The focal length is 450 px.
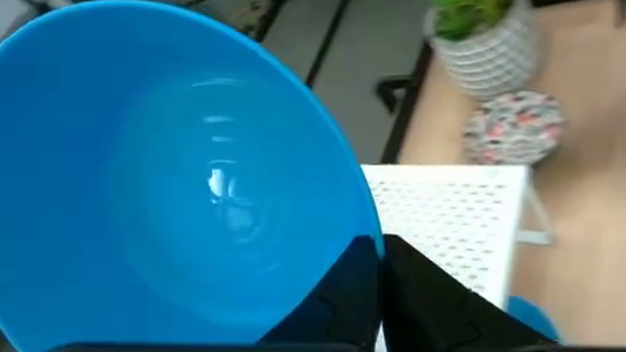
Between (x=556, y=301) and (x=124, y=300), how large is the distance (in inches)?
18.27

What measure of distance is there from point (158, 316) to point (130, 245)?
27mm

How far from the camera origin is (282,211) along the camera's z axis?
0.143 meters

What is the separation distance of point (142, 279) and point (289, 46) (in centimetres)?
282.9

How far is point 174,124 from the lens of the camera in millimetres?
146

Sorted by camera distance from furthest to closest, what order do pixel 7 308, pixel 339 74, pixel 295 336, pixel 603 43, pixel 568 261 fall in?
pixel 339 74
pixel 603 43
pixel 568 261
pixel 7 308
pixel 295 336

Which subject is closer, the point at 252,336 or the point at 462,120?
the point at 252,336

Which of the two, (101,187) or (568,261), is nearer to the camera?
(101,187)

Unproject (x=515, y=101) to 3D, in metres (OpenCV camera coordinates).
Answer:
(0.270, -0.100, 0.585)

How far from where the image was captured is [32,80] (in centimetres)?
12.6

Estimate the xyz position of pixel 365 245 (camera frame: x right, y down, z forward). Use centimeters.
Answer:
(1.2, 1.6, 10.1)

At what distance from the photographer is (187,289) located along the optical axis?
0.519ft

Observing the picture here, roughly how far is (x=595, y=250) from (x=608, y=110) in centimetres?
19.3

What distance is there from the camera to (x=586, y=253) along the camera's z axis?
47.7cm

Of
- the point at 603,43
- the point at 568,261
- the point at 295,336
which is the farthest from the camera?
the point at 603,43

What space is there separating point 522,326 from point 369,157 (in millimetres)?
1904

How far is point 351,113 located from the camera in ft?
7.158

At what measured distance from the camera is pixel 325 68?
250.9cm

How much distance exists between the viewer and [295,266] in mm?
143

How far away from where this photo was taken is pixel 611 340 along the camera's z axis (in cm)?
42.3

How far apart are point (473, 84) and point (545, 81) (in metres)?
0.102

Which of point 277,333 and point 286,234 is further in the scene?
point 286,234

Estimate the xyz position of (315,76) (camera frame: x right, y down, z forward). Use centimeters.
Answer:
(1.7, -56.1, 252.7)
